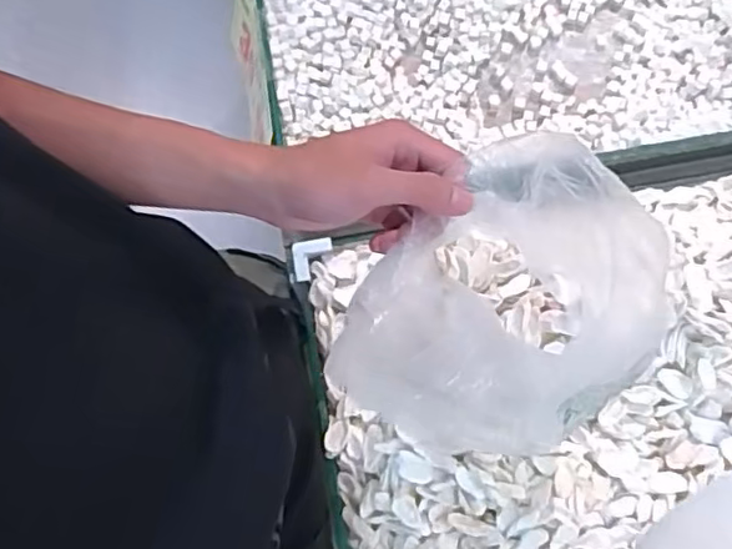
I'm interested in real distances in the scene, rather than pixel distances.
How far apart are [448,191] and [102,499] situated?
0.769ft

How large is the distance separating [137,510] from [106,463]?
2.9 centimetres

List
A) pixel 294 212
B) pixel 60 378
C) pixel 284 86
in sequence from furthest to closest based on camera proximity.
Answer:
pixel 284 86
pixel 294 212
pixel 60 378

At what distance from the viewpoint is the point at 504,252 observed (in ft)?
2.160

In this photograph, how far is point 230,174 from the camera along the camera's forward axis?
41.1 centimetres

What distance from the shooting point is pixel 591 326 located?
0.622 meters

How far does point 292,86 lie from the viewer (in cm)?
80.0

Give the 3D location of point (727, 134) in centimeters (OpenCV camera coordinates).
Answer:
(39.3, -15.3, 74.8)

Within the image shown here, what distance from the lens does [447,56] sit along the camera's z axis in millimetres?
818

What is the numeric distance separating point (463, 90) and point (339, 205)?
47.2 cm

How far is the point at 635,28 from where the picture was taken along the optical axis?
0.817m

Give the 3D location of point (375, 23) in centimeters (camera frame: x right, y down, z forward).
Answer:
(1.2, -28.9, 81.3)

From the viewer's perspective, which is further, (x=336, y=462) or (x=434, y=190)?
(x=336, y=462)

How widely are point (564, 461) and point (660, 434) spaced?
10.2cm

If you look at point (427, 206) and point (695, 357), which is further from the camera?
point (695, 357)

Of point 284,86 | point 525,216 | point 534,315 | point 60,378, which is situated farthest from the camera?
point 284,86

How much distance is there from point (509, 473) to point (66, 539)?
42.3 centimetres

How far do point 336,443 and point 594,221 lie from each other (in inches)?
12.97

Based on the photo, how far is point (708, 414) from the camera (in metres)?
0.670

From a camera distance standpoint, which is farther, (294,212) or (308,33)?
(308,33)

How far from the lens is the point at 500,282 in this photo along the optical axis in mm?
651

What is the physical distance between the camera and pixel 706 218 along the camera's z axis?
711mm

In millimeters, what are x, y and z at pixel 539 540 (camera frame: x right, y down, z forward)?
(159, 243, 639)
